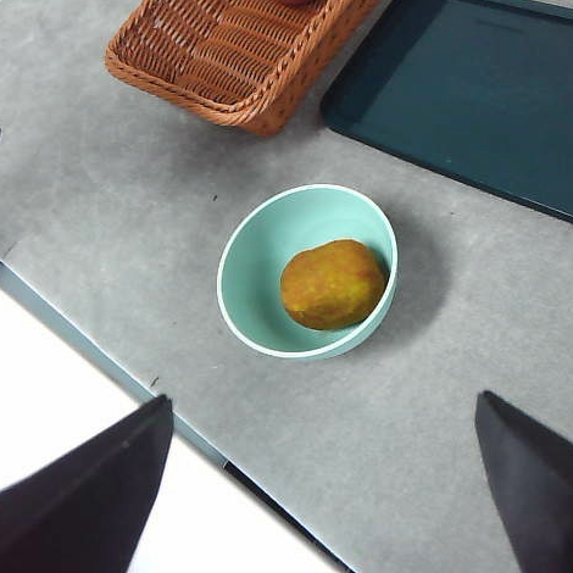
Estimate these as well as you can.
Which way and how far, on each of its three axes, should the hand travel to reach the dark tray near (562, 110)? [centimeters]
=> Right: 16.8 centimeters, up: 4.2 centimeters and forward: 30.2 centimeters.
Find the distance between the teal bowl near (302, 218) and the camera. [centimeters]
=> About 39.2 centimeters.
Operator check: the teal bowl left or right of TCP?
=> Left.
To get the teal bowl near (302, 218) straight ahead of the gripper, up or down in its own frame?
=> Down.
